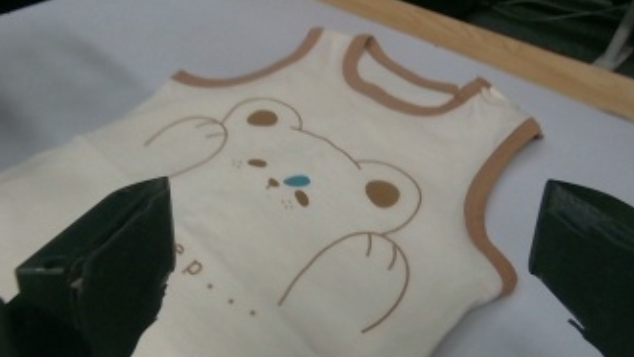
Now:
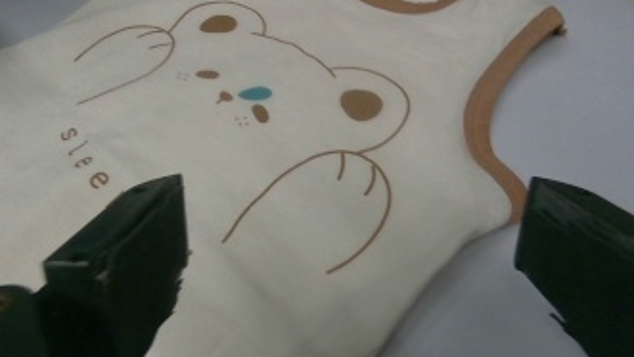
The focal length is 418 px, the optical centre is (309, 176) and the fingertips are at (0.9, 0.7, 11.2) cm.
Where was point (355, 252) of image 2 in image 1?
[383, 316]
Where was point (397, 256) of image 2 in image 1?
[415, 320]
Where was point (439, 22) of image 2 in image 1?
[442, 124]
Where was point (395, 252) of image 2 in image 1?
[414, 317]
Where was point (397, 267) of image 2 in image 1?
[416, 329]
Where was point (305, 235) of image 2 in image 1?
[343, 301]
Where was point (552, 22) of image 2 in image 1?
[532, 130]
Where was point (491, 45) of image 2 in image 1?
[484, 147]
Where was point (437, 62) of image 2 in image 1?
[442, 159]
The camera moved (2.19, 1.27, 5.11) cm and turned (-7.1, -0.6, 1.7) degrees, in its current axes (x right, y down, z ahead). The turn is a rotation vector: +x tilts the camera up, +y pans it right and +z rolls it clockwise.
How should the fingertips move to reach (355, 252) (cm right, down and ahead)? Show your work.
In image 1: (383, 316)
Lens distortion: small
Corrected for the turn = (383, 316) rotated by (7.1, 0.6, -1.7) degrees = (388, 258)
Parallax in x = 388 − 355 = 33 px
Pixels from centre = 388 − 309 = 79 px
Depth = (focal length × move right − pixels from centre × move ahead) ÷ parallax = (418 × 2.19 − 79 × 5.11) ÷ 33 = (915.42 − 403.69) ÷ 33 = 511.73 ÷ 33 = 15.5 cm
Right of the camera = (x − centre x) × depth ÷ focal length = (355 − 309) × 15.5 ÷ 418 = 1.7 cm
Down from the camera = (y − centre y) × depth ÷ focal length = (252 − 176) × 15.5 ÷ 418 = 2.8 cm
From the fingertips = (right, down, depth) − fingertips = (1.7, 2.8, 15.5) − (0.9, 0.7, 11.2) = (0.8, 2.1, 4.3) cm
Between the fingers? no
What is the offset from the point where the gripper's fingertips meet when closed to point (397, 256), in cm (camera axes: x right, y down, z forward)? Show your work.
In image 1: (415, 320)
Lens distortion: small
Corrected for the turn = (415, 320) rotated by (7.1, 0.6, -1.7) degrees = (419, 261)
Parallax in x = 419 − 397 = 22 px
Pixels from centre = 419 − 309 = 110 px
Depth = (focal length × move right − pixels from centre × move ahead) ÷ parallax = (418 × 2.19 − 110 × 5.11) ÷ 22 = (915.42 − 562.1) ÷ 22 = 353.32 ÷ 22 = 16.1 cm
Right of the camera = (x − centre x) × depth ÷ focal length = (397 − 309) × 16.1 ÷ 418 = 3.4 cm
Down from the camera = (y − centre y) × depth ÷ focal length = (256 − 176) × 16.1 ÷ 418 = 3.1 cm
From the fingertips = (right, down, depth) − fingertips = (3.4, 3.1, 16.1) − (0.9, 0.7, 11.2) = (2.5, 2.4, 4.9) cm
Between the fingers? no
